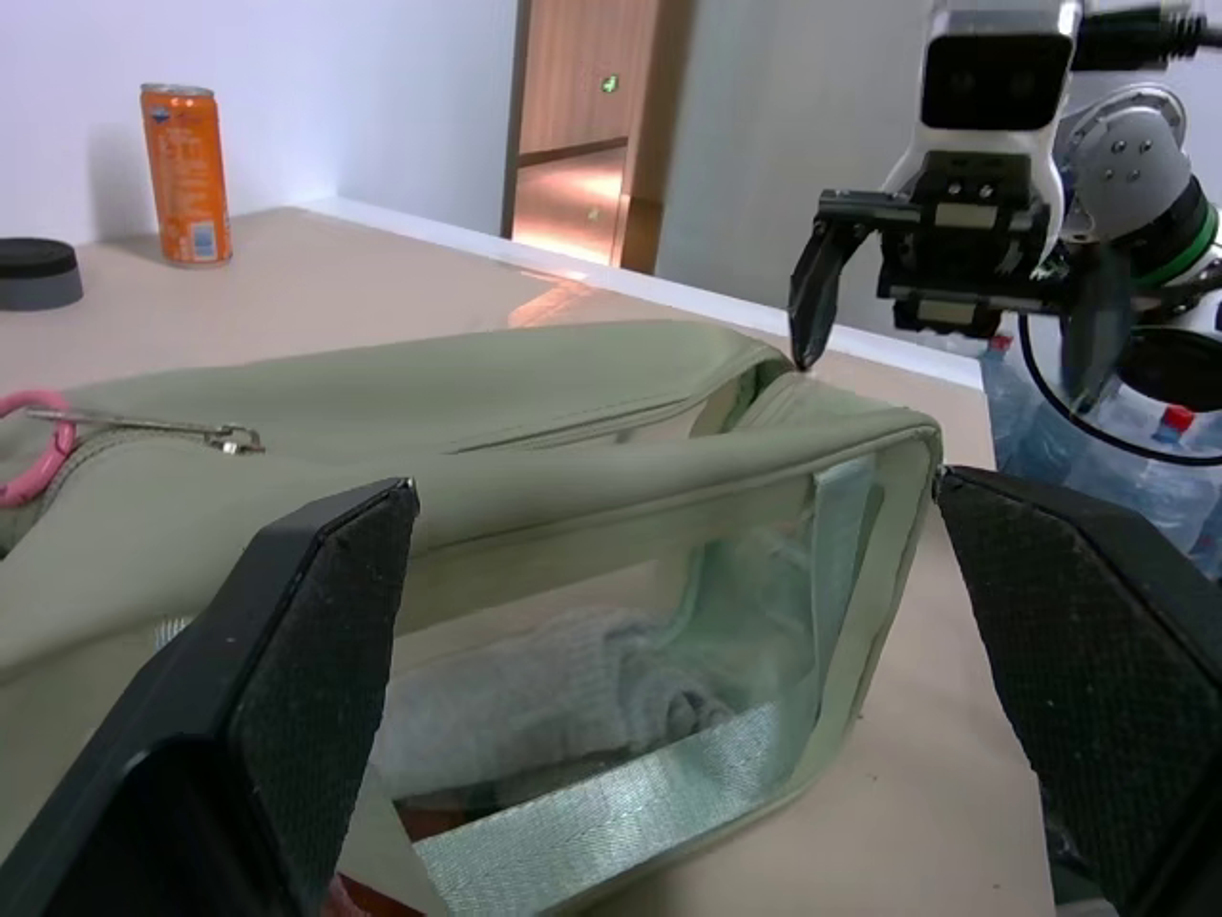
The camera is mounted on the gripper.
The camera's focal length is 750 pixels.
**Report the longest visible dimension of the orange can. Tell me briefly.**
My estimate is 14.3 cm.

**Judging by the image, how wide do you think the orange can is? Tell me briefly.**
Something like 5.8 cm.

